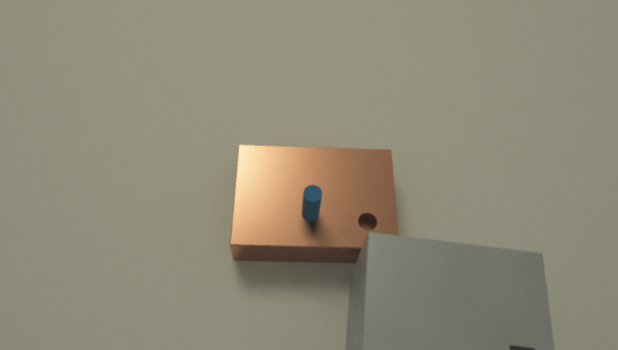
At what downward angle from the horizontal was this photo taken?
60 deg
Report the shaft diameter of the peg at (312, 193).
1 centimeter
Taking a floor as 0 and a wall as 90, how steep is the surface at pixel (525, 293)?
0 deg
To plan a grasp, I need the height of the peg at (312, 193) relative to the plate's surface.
2 centimeters
